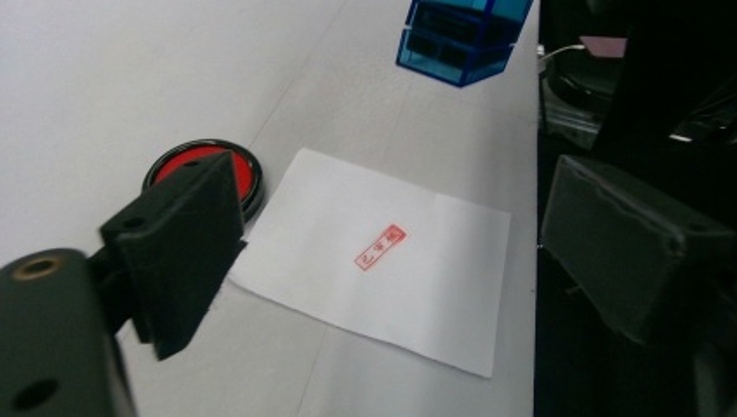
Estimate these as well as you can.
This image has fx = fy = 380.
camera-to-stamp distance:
23 centimeters
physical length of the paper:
15 centimeters
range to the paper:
22 centimeters
